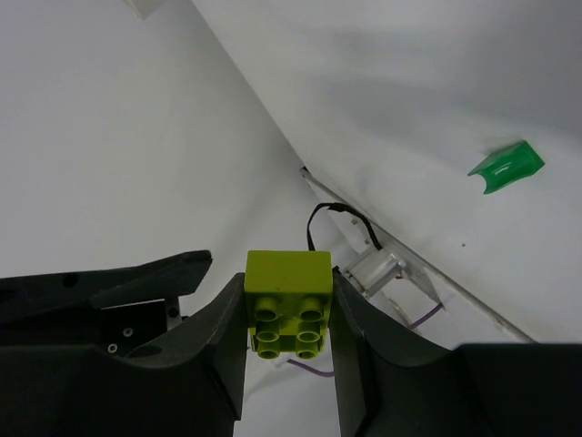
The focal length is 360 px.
**Question:** Is the point at 40,24 less than 80 cm out from the lens? Yes or no?
**Answer:** Yes

**Question:** Relative to the camera, is the point at 92,171 farther off than the point at 180,259? Yes or no?
**Answer:** Yes

**Question:** distance from camera to the point at 274,34? In cm, please. Round it.
**Answer:** 36

**Question:** Give the 3D distance separating the point at 534,129 and the point at 472,192. In cm, please. Round it.
**Answer:** 9

**Question:** The point at 472,192 vs the point at 484,250: is the first one nearer the camera? Yes or no?
**Answer:** Yes

**Question:** Range to the point at 534,129? In cm, please. Round it.
**Answer:** 17

